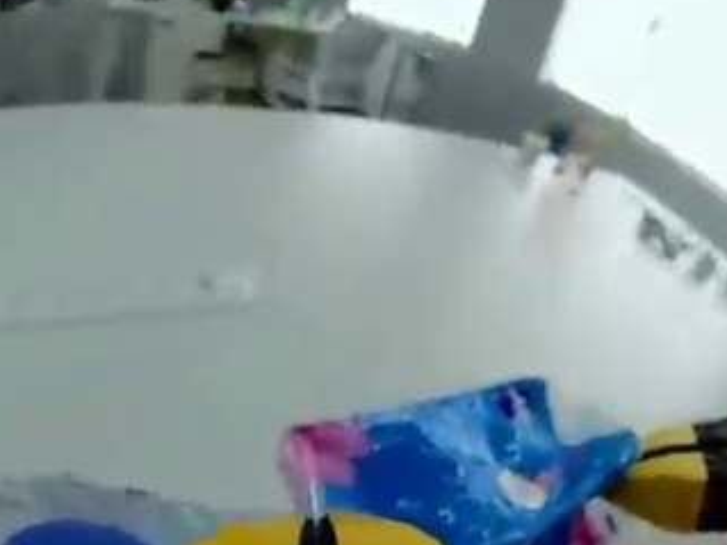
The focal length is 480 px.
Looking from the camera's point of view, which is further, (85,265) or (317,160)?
(317,160)

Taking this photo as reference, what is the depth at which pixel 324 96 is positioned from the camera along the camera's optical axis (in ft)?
8.448

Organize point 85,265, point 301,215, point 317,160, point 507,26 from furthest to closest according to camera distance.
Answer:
point 507,26
point 317,160
point 301,215
point 85,265

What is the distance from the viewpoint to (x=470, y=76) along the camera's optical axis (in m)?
2.863

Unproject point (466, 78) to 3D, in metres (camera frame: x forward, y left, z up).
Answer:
(2.897, -0.681, 1.239)

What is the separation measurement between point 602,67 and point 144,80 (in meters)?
2.158

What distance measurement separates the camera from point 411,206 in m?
0.698

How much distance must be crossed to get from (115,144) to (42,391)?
18.37 inches

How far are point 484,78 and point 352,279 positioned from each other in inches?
106.34

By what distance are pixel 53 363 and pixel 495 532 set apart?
0.307m

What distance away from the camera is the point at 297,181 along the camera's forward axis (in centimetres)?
66.2

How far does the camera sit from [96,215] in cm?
45.8

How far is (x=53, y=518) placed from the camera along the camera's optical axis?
191 mm

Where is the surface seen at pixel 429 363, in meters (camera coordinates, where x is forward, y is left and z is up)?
(0.415, -0.059, -0.078)

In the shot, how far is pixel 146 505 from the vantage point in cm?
22.0

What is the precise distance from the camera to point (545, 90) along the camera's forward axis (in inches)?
95.86

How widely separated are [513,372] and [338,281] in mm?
193

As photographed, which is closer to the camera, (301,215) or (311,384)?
(311,384)

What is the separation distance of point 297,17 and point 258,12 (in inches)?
10.53

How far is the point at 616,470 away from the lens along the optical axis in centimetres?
15.5

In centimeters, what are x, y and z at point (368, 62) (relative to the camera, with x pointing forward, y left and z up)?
(270.4, -5.5, 124.8)

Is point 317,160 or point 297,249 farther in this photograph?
point 317,160

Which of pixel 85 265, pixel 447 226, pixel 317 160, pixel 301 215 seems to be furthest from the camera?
pixel 317 160
